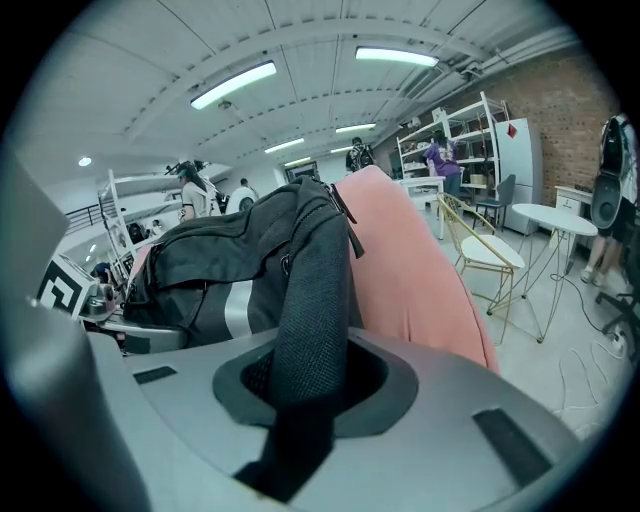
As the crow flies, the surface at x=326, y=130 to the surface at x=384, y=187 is 571 cm.
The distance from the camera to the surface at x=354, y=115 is 342 cm.
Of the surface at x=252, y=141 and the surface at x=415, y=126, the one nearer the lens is the surface at x=415, y=126.
